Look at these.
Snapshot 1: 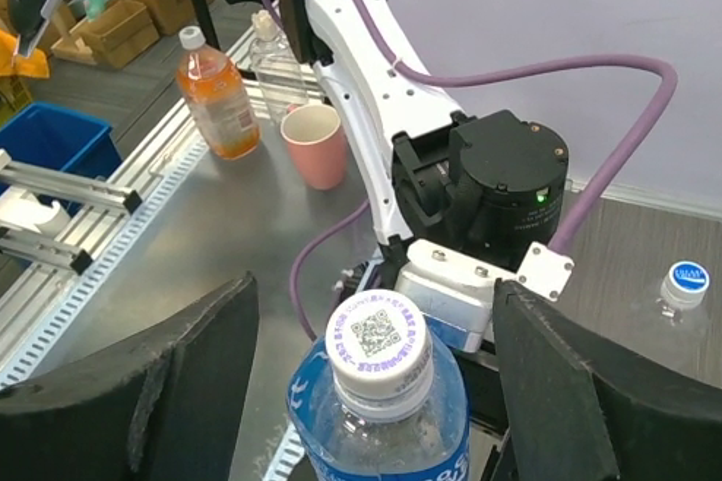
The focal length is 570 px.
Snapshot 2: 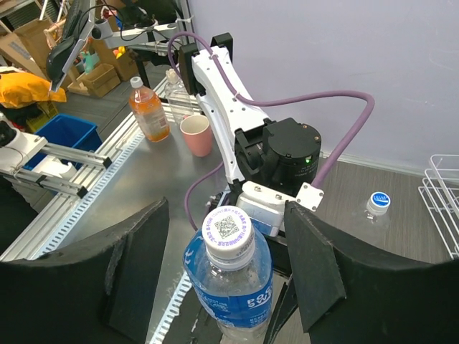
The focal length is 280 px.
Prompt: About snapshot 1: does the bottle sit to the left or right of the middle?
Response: left

